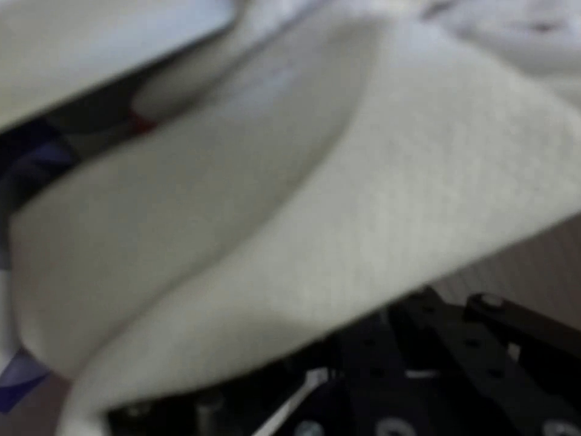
[request] Tell me whether the point at (568, 257) is closer to the camera than the point at (377, 377). (Y/N)
[reply] N.
[request] Quick one: depth of the point at (360, 353)? Answer in cm.
[reply] 9.4 cm.
[request] Depth reading at the point at (471, 357)? Answer in cm.
[reply] 9.5 cm.
[request] Let me know whether the point at (173, 391) is farther from the camera than 6 cm. (Y/N)
[reply] Y.
[request] How far does the point at (443, 224) lie from the point of view of this shot? Answer in cm.
[reply] 8.1 cm.
[request] Depth to the point at (484, 363), please. Answer in cm.
[reply] 9.4 cm.
